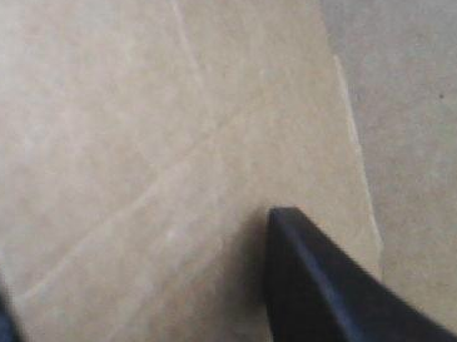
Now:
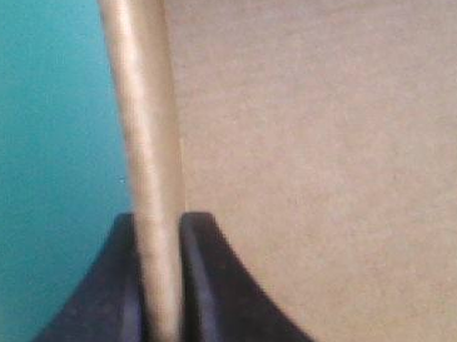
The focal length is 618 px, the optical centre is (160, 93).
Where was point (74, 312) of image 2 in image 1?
on the gripper
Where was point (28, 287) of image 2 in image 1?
out of view
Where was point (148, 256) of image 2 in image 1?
moved
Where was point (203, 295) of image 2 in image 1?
on the gripper
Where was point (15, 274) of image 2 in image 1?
out of view
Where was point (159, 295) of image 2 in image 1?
moved
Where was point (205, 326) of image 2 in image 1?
on the gripper
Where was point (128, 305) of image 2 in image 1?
on the gripper
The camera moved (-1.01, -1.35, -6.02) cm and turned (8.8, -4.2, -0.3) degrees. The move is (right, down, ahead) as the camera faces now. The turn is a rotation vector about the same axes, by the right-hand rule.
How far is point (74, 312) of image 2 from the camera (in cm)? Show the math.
Same point in image 1: it moves with the camera, so can't triangulate
Estimated depth ≈ 8.2 cm
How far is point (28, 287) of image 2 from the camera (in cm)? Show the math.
Same point in image 1: out of view, so can't triangulate
Estimated depth ≈ 30.9 cm
